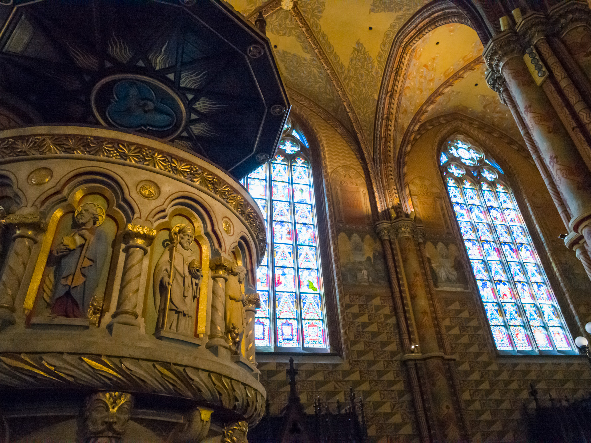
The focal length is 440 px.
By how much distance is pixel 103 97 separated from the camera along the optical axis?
4.03m

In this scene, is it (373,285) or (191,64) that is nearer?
(191,64)

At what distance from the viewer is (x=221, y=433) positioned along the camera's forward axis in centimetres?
302

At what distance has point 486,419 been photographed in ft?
29.6

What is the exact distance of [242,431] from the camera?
3.13 meters

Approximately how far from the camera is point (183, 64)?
3.96 m

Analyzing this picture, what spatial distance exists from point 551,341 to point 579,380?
1021mm

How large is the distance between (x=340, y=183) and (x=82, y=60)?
8.36m

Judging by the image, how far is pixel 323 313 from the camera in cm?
956

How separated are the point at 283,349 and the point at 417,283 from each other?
137 inches

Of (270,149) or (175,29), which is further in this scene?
(270,149)

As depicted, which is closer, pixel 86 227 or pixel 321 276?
pixel 86 227

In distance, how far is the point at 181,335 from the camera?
9.27ft

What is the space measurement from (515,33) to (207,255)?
6.06 meters

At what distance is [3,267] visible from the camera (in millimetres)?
2675

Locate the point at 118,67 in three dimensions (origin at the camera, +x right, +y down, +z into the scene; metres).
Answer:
(-1.52, -1.33, 3.84)

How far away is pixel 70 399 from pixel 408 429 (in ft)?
24.6

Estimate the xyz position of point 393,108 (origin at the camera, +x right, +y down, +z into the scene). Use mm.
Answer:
(2770, -3167, 12266)

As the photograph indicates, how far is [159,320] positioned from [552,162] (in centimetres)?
513

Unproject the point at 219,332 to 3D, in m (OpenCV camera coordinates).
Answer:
(-0.53, 0.78, 3.09)

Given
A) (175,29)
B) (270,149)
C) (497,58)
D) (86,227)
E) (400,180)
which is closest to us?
(86,227)

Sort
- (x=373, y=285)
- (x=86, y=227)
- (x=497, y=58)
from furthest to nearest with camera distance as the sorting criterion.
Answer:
(x=373, y=285) → (x=497, y=58) → (x=86, y=227)

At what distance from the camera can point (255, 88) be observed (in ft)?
13.8
